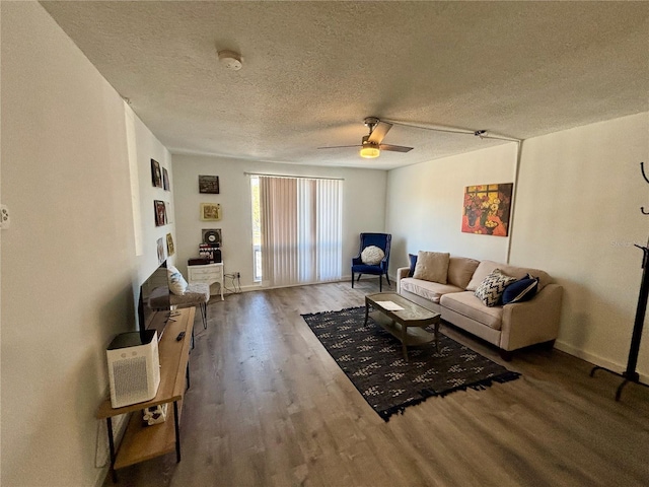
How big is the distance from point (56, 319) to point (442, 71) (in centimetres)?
239

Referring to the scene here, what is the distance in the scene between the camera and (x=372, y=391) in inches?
89.1

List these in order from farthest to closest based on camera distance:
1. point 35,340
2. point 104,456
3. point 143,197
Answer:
point 143,197 > point 104,456 > point 35,340

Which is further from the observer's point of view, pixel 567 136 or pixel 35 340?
pixel 567 136

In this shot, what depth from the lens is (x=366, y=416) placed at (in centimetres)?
199

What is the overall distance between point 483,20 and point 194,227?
4.43 metres

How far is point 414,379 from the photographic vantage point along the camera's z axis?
2414mm

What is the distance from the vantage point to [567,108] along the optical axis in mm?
2230

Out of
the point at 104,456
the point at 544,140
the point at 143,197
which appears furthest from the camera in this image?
the point at 544,140

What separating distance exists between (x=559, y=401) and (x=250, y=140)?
396 centimetres

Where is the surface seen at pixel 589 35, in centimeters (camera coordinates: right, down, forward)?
(129, -101, 130)

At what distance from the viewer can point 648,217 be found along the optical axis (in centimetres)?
232

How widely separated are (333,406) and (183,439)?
3.47 ft

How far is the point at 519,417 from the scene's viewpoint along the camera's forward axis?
1978 mm

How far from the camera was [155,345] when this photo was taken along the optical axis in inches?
62.6

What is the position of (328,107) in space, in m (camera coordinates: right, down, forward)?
(0.03, -1.14, 2.22)

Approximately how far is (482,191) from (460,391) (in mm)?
2710

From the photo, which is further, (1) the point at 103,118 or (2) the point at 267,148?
(2) the point at 267,148

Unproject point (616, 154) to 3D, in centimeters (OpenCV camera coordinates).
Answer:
(273, -83, 250)

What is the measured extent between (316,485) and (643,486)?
6.00 ft

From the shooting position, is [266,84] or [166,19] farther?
[266,84]

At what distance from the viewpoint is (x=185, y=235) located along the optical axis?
4.42m

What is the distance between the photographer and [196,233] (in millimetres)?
4492
